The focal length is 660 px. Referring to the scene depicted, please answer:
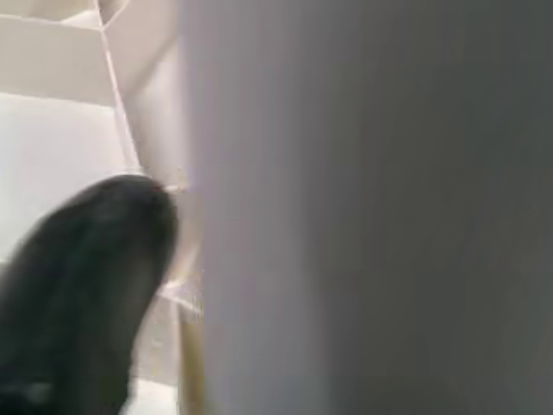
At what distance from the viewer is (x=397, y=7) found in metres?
0.063

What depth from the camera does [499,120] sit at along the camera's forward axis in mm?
62

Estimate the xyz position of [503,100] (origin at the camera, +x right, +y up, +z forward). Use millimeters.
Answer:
(21, 10, 61)

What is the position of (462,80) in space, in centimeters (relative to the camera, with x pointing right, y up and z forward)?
(1.7, 1.2, 6.0)

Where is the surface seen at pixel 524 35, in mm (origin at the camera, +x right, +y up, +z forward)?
(22, 15, 57)

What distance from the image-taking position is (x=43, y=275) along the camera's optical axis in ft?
0.229

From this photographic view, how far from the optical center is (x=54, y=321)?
0.215ft

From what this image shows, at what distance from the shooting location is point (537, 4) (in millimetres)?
56

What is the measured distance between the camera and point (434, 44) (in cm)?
6.0

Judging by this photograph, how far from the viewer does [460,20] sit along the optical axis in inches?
2.29

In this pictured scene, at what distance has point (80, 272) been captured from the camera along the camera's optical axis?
72 millimetres

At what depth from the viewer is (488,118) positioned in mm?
62
